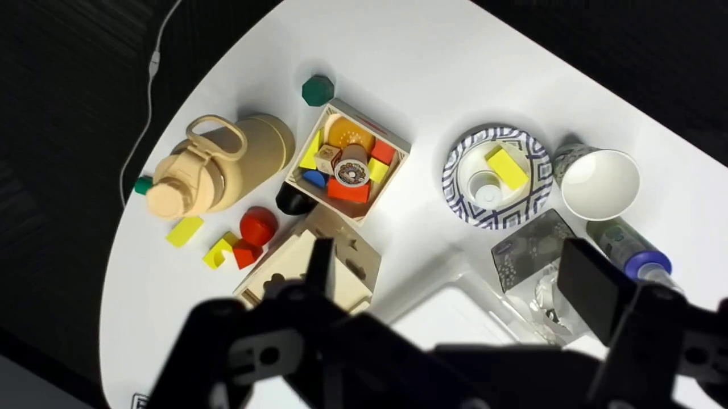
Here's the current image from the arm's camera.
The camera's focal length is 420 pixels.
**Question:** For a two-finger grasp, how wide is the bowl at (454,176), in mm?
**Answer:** The physical width of the bowl at (454,176) comes out to 152 millimetres.

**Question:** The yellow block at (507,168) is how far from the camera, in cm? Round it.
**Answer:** The camera is separated from the yellow block at (507,168) by 58 centimetres.

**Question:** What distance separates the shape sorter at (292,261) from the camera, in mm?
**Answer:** The shape sorter at (292,261) is at a depth of 539 millimetres.

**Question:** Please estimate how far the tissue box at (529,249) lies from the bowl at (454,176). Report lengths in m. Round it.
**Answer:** Measured in 3D, the distance from the tissue box at (529,249) to the bowl at (454,176) is 0.15 metres.

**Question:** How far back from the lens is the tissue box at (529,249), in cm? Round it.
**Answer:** The range from the camera to the tissue box at (529,249) is 59 centimetres.

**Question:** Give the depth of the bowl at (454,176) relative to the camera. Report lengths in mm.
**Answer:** The estimated depth of the bowl at (454,176) from the camera is 610 millimetres.

